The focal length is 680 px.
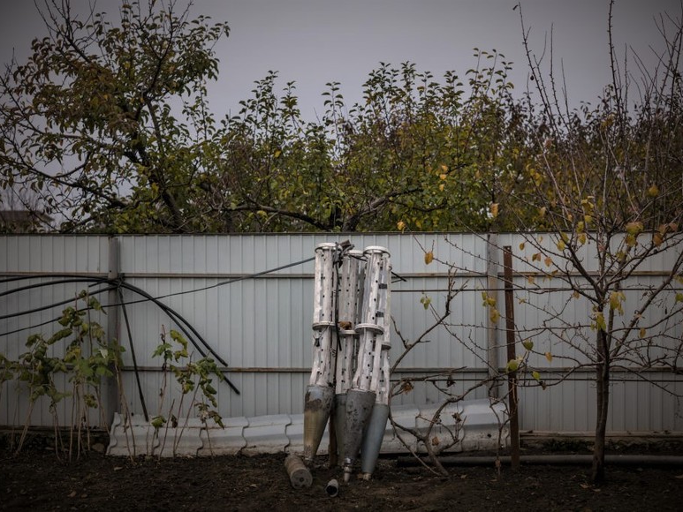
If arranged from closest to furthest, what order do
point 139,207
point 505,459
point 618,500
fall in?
1. point 618,500
2. point 505,459
3. point 139,207

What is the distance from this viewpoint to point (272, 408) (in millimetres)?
6778

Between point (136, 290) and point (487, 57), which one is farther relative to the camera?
point (487, 57)

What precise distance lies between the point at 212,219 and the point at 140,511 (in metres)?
5.01

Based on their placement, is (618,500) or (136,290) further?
(136,290)

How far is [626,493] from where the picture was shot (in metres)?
5.01

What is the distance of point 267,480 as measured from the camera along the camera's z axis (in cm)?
555

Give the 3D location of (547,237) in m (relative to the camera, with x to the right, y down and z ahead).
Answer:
(2.00, -0.18, 6.57)

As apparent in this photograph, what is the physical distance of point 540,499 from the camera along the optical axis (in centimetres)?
498

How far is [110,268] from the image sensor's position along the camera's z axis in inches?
267

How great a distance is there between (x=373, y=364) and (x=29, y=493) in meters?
2.86

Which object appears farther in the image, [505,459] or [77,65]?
[77,65]

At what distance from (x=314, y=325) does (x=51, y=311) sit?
301 centimetres

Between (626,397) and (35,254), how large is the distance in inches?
237

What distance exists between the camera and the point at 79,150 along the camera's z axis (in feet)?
28.4

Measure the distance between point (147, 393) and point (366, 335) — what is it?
2621mm

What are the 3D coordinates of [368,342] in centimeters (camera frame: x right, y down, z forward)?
(21, 70, 542)

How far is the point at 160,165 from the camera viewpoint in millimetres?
9064

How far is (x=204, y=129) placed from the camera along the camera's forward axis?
10232 mm

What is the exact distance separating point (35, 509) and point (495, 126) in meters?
8.19

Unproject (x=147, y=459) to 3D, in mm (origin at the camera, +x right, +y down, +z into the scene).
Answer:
(-1776, 1862, 6227)

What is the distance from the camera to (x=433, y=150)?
31.9ft

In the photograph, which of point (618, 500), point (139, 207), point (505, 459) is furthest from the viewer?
point (139, 207)
